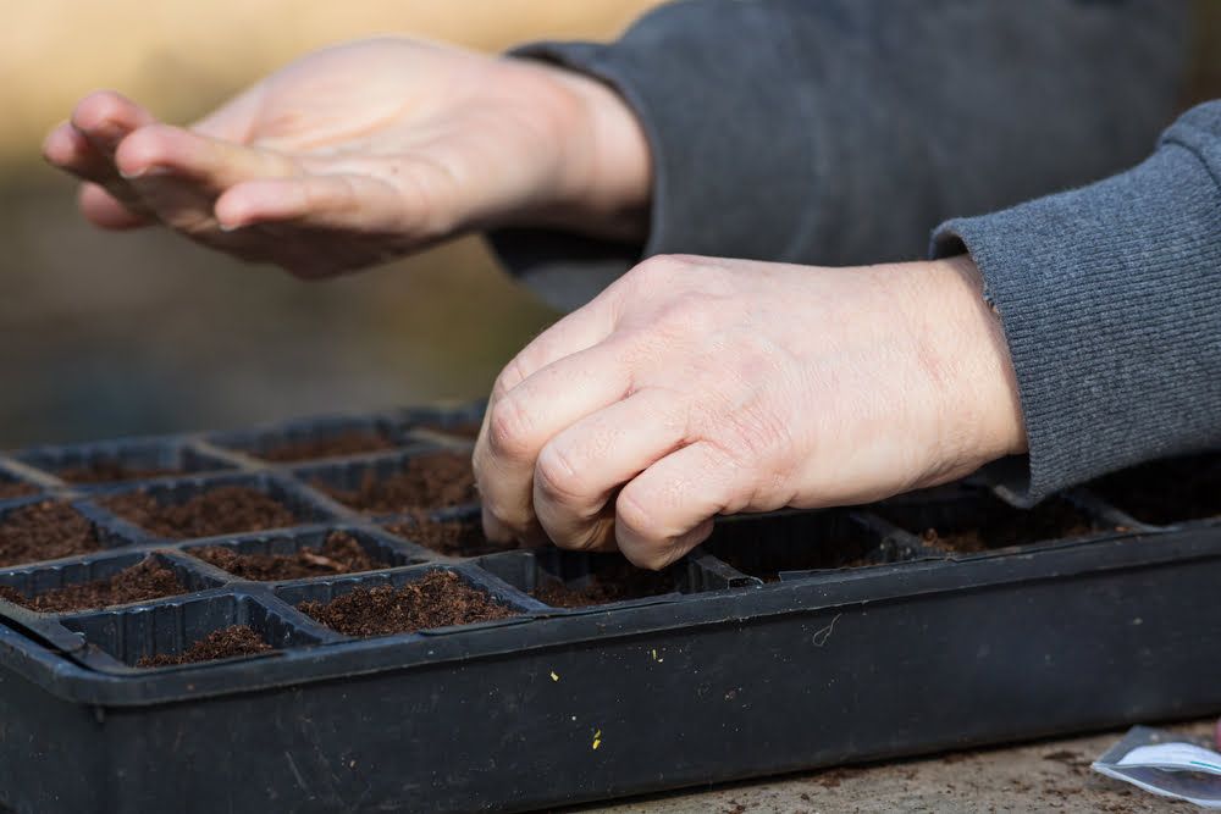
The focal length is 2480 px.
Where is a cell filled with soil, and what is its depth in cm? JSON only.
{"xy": [988, 521], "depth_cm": 63.1}
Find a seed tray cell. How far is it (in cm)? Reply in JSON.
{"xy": [180, 627], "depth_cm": 55.0}
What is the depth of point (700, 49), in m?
0.800
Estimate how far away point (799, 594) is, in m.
0.541
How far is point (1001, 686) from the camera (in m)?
0.568
